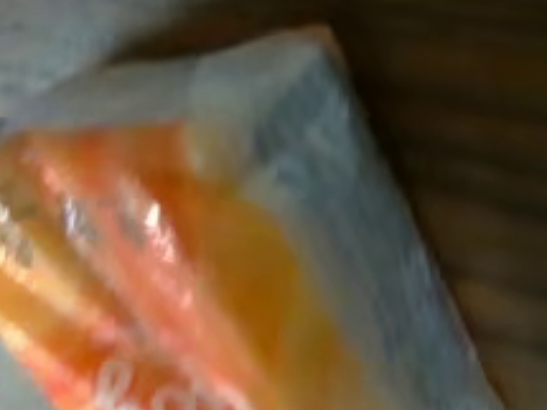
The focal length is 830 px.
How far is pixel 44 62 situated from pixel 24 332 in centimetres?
3.5

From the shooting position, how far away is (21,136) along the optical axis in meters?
0.089

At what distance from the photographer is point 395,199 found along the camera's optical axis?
91mm

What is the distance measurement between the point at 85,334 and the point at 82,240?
1.4 centimetres

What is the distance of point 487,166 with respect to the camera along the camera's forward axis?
0.086 m

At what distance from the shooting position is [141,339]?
9.3cm

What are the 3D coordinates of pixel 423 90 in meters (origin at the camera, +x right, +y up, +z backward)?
(0.016, 0.012, -0.086)

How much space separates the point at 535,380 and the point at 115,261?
5.1 cm

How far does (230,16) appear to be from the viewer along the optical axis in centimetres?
9.4

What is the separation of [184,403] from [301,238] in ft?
0.088

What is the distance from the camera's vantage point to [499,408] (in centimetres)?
10.1

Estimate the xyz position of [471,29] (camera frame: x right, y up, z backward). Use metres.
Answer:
(0.019, 0.017, -0.079)

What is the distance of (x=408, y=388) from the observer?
0.283ft

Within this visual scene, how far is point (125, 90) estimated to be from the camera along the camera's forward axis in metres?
0.089

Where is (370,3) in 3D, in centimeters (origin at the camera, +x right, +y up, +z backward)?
(1.0, 2.0, -8.4)

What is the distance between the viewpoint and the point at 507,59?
79 millimetres
